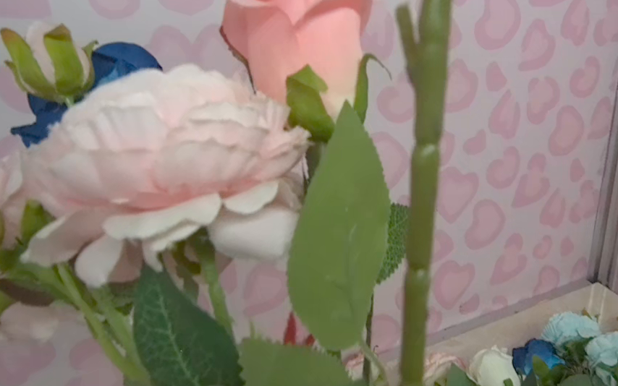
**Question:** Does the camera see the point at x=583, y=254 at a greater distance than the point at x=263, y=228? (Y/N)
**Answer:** Y.

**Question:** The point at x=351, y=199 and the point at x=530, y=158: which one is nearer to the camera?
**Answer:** The point at x=351, y=199.

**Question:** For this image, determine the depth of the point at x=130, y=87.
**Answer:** 14.0 centimetres.

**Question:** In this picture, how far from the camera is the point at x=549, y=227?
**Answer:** 70.2 centimetres.

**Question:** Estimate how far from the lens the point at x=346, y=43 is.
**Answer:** 16.5 centimetres.

